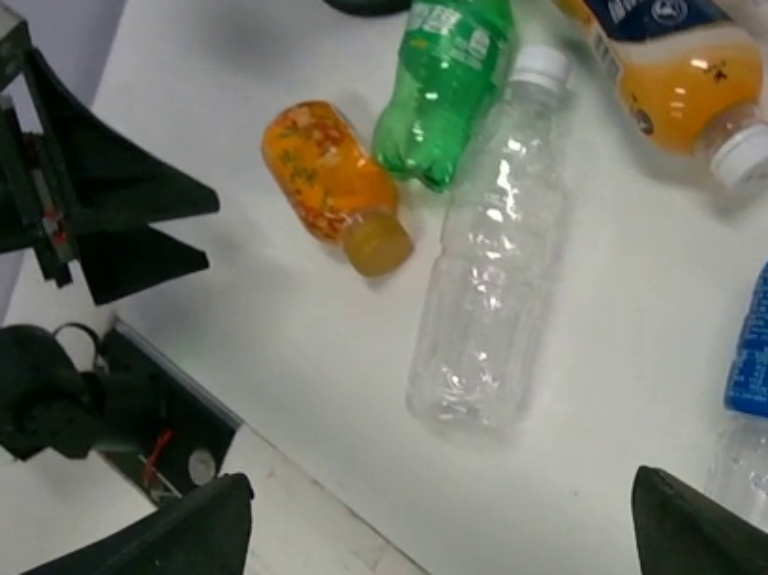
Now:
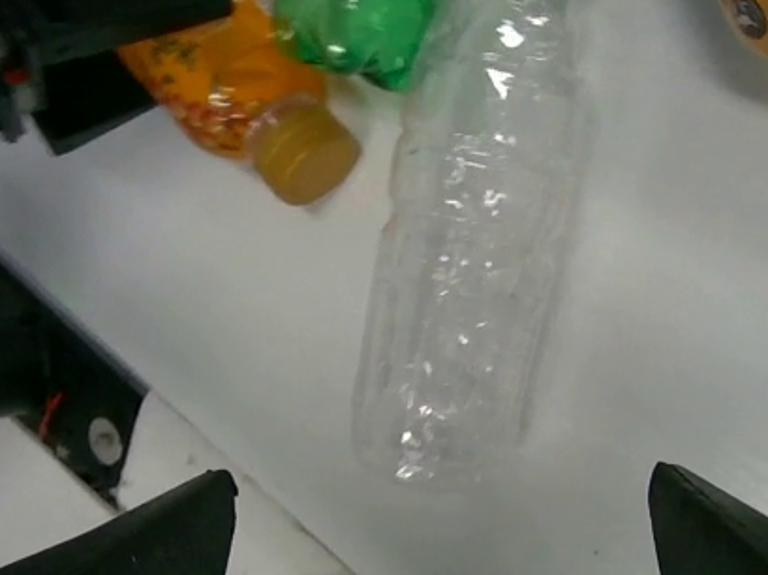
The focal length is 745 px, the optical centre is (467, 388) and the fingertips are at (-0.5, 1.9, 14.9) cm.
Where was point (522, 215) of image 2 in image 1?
[524, 264]
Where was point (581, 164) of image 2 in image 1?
[561, 234]
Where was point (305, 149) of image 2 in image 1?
[377, 239]
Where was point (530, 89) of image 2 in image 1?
[529, 185]
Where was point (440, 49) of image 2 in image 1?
[473, 161]
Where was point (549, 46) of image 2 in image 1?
[540, 159]
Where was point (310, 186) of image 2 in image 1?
[378, 265]
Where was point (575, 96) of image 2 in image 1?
[557, 190]
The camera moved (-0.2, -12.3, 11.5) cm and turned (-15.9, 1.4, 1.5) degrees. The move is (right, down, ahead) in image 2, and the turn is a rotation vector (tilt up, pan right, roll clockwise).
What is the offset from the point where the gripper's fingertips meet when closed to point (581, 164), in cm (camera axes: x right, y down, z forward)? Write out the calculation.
Same point in image 1: (561, 234)
Lens distortion: small
Corrected for the turn = (561, 234) rotated by (15.9, -1.4, -1.5) degrees = (544, -3)
Disparity in y = -3 - 164 = -167 px
Pixels from centre = -3 - 388 = -391 px
Depth = (focal length × move down - pixels from centre × move ahead) / disparity = (745 × (-12.3) - (-391) × 11.5) / (-167) = (-9163.5 - (-4496.5)) / (-167) = -4667 / (-167) = 27.9 cm
Right of the camera = (x - centre x) × depth / focal length = (581 - 467) × 27.9 / 745 = 4.3 cm
Down from the camera = (y - centre y) × depth / focal length = (164 - 388) × 27.9 / 745 = -8.4 cm
From the fingertips = (right, down, depth) - fingertips = (4.3, -8.4, 27.9) - (-0.5, 1.9, 14.9) = (4.8, -10.3, 13.0) cm
Is that point where the fingertips would close? no
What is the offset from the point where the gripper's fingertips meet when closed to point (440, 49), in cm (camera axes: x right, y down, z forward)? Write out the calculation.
Same point in image 1: (473, 161)
Lens distortion: small
Corrected for the turn = (473, 161) rotated by (15.9, -1.4, -1.5) degrees = (444, -93)
Disparity in y = -93 - 49 = -142 px
Pixels from centre = -93 - 388 = -481 px
Depth = (focal length × move down - pixels from centre × move ahead) / disparity = (745 × (-12.3) - (-481) × 11.5) / (-142) = (-9163.5 - (-5531.5)) / (-142) = -3632 / (-142) = 25.6 cm
Right of the camera = (x - centre x) × depth / focal length = (440 - 467) × 25.6 / 745 = -0.9 cm
Down from the camera = (y - centre y) × depth / focal length = (49 - 388) × 25.6 / 745 = -11.6 cm
From the fingertips = (right, down, depth) - fingertips = (-0.9, -11.6, 25.6) - (-0.5, 1.9, 14.9) = (-0.4, -13.5, 10.7) cm
Is that point where the fingertips would close? no
